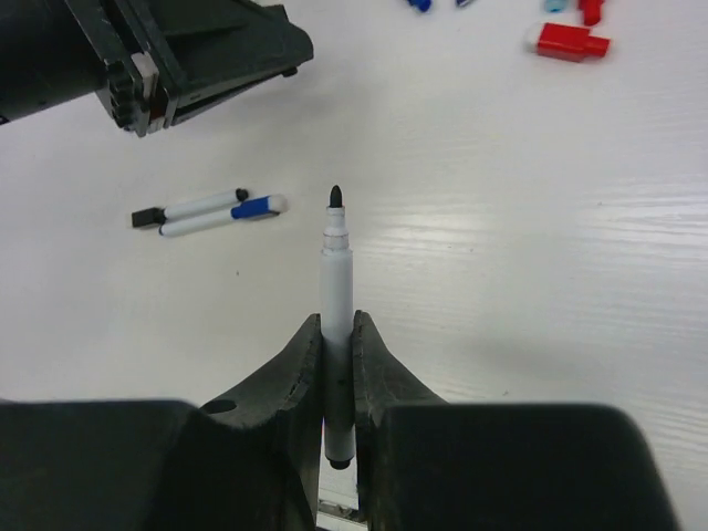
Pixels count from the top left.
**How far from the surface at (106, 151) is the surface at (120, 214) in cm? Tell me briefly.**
The surface at (120, 214) and the surface at (106, 151) are 5.8 cm apart.

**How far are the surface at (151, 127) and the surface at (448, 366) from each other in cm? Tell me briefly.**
The surface at (151, 127) and the surface at (448, 366) sit about 19.9 cm from each other.

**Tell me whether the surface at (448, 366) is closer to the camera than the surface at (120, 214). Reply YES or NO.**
YES

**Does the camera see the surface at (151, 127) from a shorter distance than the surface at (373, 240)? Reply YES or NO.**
YES

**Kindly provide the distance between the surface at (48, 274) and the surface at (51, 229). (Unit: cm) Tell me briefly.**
The surface at (48, 274) and the surface at (51, 229) are 4.1 cm apart.

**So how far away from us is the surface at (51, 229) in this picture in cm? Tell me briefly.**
The depth of the surface at (51, 229) is 39.1 cm.

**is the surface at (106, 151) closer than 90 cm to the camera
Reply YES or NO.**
YES

